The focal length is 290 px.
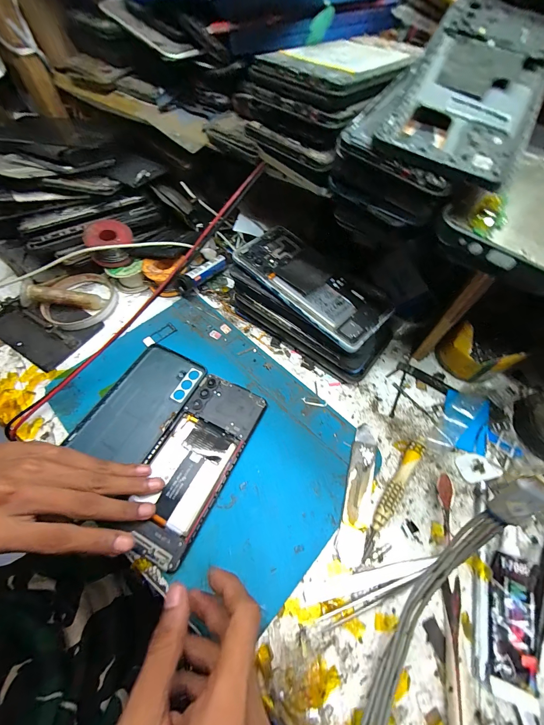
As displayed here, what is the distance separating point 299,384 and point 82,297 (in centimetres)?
28.0

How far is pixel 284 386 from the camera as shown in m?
0.306

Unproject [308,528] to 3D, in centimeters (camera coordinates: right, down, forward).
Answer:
(3.0, 13.8, 23.8)

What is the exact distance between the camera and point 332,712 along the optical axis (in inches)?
7.37

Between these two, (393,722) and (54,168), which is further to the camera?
(54,168)

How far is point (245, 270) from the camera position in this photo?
0.960ft

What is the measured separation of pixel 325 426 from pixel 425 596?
141 mm

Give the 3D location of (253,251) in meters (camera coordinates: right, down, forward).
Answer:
(-0.019, -0.116, 0.299)

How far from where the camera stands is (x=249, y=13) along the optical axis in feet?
0.742

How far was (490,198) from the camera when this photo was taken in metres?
0.170

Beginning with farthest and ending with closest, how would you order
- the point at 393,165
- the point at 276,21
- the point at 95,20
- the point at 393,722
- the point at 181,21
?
the point at 95,20
the point at 181,21
the point at 276,21
the point at 393,722
the point at 393,165

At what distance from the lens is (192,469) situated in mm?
252

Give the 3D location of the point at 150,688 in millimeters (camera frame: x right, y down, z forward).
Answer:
(-61, 165, 145)

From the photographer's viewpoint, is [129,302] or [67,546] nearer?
[67,546]

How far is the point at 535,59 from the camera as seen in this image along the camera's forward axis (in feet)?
0.569

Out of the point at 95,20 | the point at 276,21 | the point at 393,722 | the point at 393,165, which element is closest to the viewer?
the point at 393,165

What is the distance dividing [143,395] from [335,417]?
0.199 meters

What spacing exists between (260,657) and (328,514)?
0.104 metres

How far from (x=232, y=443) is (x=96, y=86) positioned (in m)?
0.457

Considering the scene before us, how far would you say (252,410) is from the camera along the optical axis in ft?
0.932

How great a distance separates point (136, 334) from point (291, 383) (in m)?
0.192

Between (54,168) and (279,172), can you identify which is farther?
(54,168)

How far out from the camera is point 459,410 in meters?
0.279
